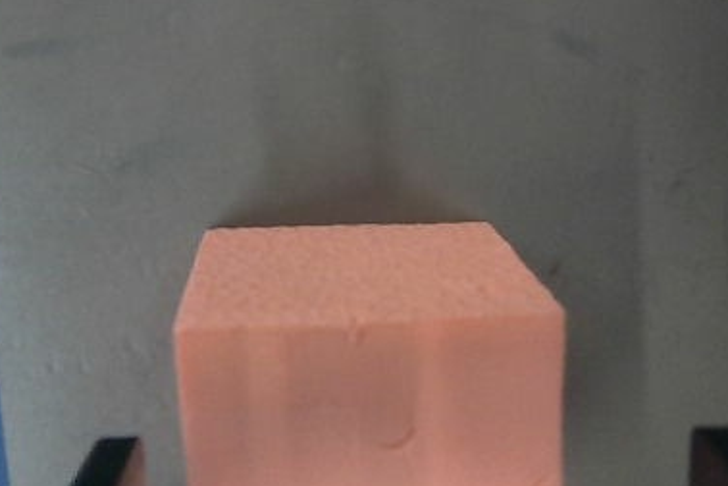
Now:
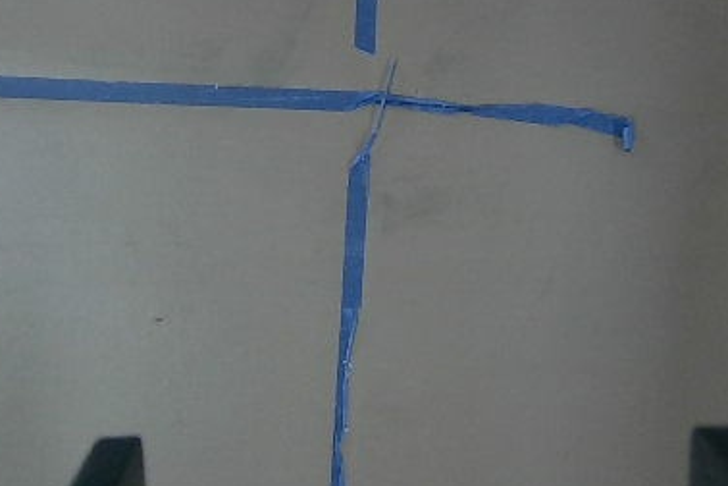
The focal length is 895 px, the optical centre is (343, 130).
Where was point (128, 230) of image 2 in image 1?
out of view
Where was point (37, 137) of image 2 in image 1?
out of view
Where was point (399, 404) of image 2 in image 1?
out of view
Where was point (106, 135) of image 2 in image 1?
out of view
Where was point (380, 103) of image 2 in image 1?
out of view
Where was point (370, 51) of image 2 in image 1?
out of view
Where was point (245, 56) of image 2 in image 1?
out of view
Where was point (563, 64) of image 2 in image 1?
hidden
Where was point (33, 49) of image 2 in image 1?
out of view
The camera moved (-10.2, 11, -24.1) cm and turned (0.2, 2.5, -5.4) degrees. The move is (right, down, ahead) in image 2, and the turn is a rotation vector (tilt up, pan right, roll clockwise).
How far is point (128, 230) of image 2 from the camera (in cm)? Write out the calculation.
In image 1: out of view, so can't triangulate
Depth ≈ 42.8 cm
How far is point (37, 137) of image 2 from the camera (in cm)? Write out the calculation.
In image 1: out of view, so can't triangulate
Depth ≈ 41.9 cm
